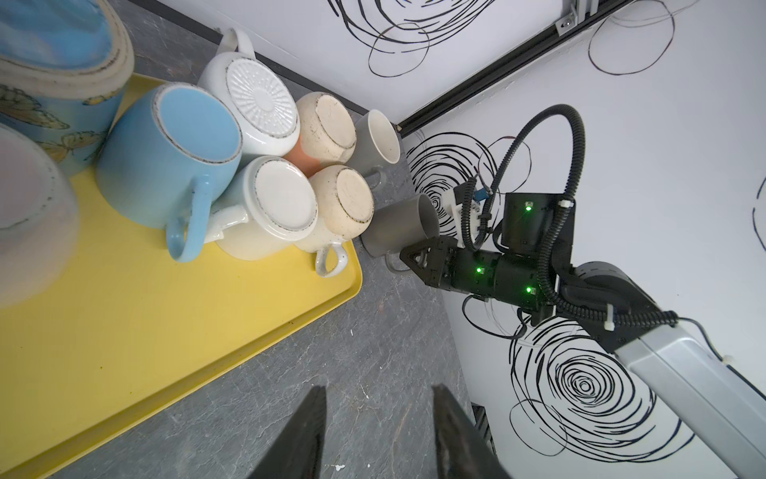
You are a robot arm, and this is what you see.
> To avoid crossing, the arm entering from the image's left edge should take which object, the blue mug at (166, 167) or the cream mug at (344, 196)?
the blue mug
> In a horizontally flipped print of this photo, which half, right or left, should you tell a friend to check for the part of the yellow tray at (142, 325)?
right
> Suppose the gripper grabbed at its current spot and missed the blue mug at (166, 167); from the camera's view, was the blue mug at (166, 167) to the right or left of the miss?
left
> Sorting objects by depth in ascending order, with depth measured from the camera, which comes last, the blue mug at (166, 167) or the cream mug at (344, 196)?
the cream mug
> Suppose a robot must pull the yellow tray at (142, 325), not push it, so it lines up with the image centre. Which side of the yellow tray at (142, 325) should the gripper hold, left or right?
right
